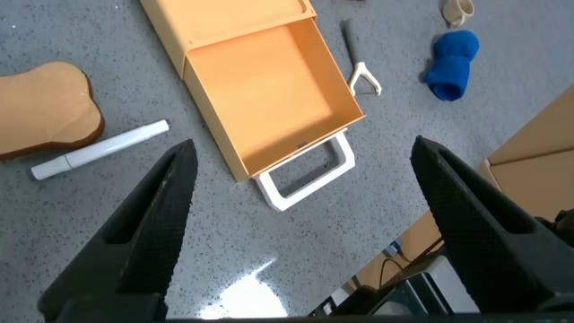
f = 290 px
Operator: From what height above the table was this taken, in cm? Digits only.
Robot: 37.4
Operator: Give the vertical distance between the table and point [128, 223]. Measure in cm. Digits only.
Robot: 28.4
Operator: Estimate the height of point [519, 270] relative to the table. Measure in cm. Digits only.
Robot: 33.0
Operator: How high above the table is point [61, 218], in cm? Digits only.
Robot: 0.0
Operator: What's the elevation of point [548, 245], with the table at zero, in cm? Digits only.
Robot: 33.2
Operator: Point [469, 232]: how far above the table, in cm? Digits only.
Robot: 31.6
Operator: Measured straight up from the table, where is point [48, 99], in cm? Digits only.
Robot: 2.2
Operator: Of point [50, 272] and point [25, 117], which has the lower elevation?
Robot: point [50, 272]
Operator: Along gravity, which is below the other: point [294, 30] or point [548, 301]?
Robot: point [294, 30]
